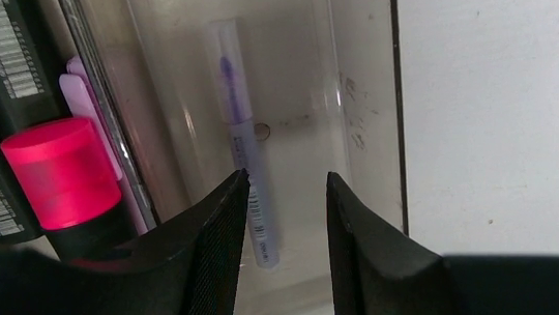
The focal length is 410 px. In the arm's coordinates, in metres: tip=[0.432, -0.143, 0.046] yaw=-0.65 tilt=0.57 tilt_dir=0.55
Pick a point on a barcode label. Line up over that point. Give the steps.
Barcode label: pixel (3, 49)
Going straight down, the gripper lands at: (272, 143)
Offset right in the image ~ -0.089 m
Offset up in the image ~ 0.047 m
Image right, in the arm's axes = (cos(yaw), sin(yaw)) = (cos(-0.65), sin(-0.65)) = (0.796, -0.605)
Image up, in the arm's axes = (-sin(yaw), cos(yaw)) = (0.605, 0.796)
Move = offset right * image right + offset up * image up = -0.089 * (0.796, -0.605) + 0.047 * (0.605, 0.796) = (-0.042, 0.091) m
Target = tip + move = (0.432, -0.143) + (-0.042, 0.091) = (0.390, -0.052) m
Distance to move = sqrt((-0.042)**2 + 0.091**2) = 0.100 m
Lined up before moving (within 0.02 m)? 0.100 >= 0.02, so no
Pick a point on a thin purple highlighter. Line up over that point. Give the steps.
Thin purple highlighter: pixel (242, 136)
Going straight down, the gripper lands at: (272, 143)
Offset right in the image ~ -0.013 m
Offset up in the image ~ 0.006 m
Image right, in the arm's axes = (cos(yaw), sin(yaw)) = (cos(-0.65), sin(-0.65)) = (0.796, -0.605)
Image up, in the arm's axes = (-sin(yaw), cos(yaw)) = (0.605, 0.796)
Move = offset right * image right + offset up * image up = -0.013 * (0.796, -0.605) + 0.006 * (0.605, 0.796) = (-0.007, 0.013) m
Target = tip + move = (0.432, -0.143) + (-0.007, 0.013) = (0.425, -0.130) m
Distance to move = sqrt((-0.007)**2 + 0.013**2) = 0.015 m
Lined up before moving (within 0.02 m)? 0.015 < 0.02, so yes
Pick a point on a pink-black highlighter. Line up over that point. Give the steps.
Pink-black highlighter: pixel (60, 172)
Going straight down, the gripper lands at: (272, 143)
Offset right in the image ~ -0.075 m
Offset up in the image ~ 0.010 m (as if seen from straight overhead; perspective puts the point's pixel below the landing spot)
Image right, in the arm's axes = (cos(yaw), sin(yaw)) = (cos(-0.65), sin(-0.65)) = (0.796, -0.605)
Image up, in the arm's axes = (-sin(yaw), cos(yaw)) = (0.605, 0.796)
Move = offset right * image right + offset up * image up = -0.075 * (0.796, -0.605) + 0.010 * (0.605, 0.796) = (-0.054, 0.053) m
Target = tip + move = (0.432, -0.143) + (-0.054, 0.053) = (0.378, -0.090) m
Distance to move = sqrt((-0.054)**2 + 0.053**2) = 0.076 m
Lined up before moving (within 0.02 m)? 0.076 >= 0.02, so no
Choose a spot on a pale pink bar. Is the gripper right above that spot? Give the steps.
Pale pink bar: pixel (84, 101)
Going straight down, the gripper lands at: (272, 143)
Offset right in the image ~ -0.067 m
Offset up in the image ~ 0.030 m
Image right, in the arm's axes = (cos(yaw), sin(yaw)) = (cos(-0.65), sin(-0.65)) = (0.796, -0.605)
Image up, in the arm's axes = (-sin(yaw), cos(yaw)) = (0.605, 0.796)
Move = offset right * image right + offset up * image up = -0.067 * (0.796, -0.605) + 0.030 * (0.605, 0.796) = (-0.035, 0.064) m
Target = tip + move = (0.432, -0.143) + (-0.035, 0.064) = (0.397, -0.079) m
Distance to move = sqrt((-0.035)**2 + 0.064**2) = 0.073 m
Lined up (within 0.02 m)? 0.073 >= 0.02, so no
